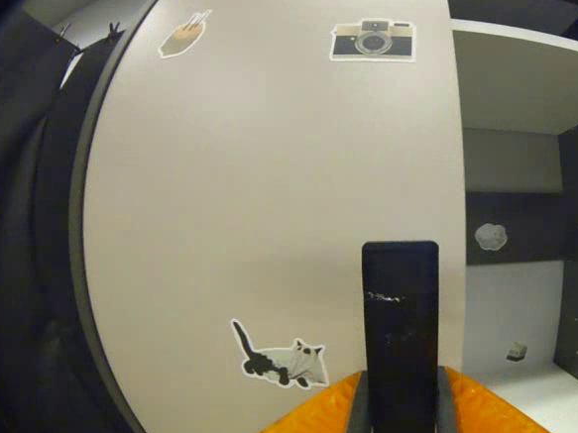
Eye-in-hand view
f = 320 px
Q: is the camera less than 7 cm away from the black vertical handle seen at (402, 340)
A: Nope.
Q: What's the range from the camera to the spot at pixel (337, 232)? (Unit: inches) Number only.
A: 6
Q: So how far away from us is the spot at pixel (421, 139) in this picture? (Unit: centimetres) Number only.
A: 13
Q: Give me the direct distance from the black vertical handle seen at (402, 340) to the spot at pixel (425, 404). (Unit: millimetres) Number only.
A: 37
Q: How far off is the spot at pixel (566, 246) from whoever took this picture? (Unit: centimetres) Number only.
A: 33
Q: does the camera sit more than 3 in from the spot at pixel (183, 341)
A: Yep.
